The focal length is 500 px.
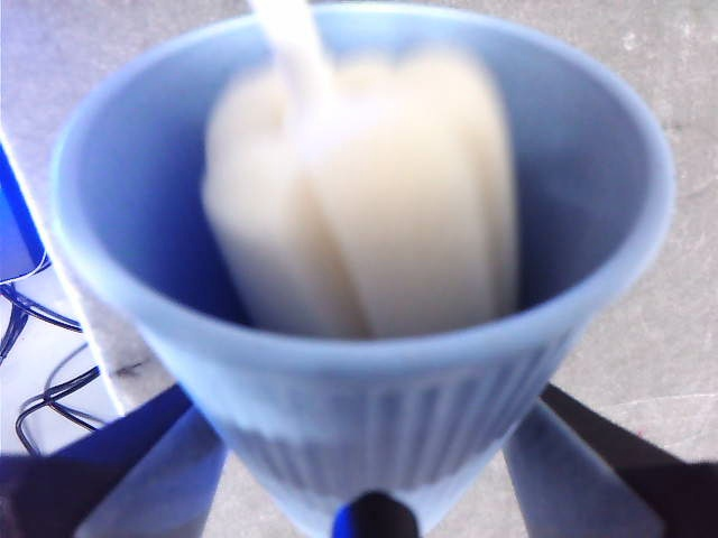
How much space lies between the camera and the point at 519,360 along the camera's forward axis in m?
0.061

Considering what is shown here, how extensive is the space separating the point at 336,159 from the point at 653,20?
17.7cm

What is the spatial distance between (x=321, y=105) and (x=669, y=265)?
0.237 meters

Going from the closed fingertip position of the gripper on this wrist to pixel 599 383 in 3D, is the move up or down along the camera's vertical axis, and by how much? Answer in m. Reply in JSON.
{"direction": "down", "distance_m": 0.038}

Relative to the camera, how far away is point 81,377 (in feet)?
3.570

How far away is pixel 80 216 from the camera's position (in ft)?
0.212

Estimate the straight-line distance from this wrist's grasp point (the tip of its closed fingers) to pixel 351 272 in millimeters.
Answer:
37

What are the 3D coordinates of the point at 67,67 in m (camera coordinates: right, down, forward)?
(-0.077, -0.051, 0.130)

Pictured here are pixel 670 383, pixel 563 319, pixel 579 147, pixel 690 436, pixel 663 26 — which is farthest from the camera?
pixel 690 436

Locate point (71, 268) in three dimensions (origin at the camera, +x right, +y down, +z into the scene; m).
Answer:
(-0.085, 0.000, 0.145)

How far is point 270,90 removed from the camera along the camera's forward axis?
0.323ft

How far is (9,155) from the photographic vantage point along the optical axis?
0.131 meters

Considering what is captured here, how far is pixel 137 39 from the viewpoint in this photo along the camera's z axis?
135 mm

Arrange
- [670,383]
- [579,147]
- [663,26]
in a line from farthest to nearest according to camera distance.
[670,383] > [663,26] > [579,147]

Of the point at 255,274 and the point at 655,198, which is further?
the point at 255,274

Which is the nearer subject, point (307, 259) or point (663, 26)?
point (307, 259)

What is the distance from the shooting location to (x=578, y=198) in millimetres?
88

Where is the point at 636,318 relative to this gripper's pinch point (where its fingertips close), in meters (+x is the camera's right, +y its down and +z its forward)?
(0.144, 0.002, 0.138)

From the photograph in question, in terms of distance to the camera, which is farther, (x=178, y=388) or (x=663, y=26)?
(x=663, y=26)

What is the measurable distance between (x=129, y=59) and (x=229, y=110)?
0.059m

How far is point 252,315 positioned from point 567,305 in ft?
0.236

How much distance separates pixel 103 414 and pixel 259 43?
1.241 metres

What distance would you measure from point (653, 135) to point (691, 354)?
289mm

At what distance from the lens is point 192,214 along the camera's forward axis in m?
0.097

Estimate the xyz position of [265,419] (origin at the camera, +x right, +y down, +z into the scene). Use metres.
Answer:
(-0.014, 0.020, 0.067)

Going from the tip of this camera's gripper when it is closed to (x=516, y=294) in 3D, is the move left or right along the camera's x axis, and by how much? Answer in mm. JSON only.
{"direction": "right", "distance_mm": 31}

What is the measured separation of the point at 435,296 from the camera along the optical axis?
0.347 feet
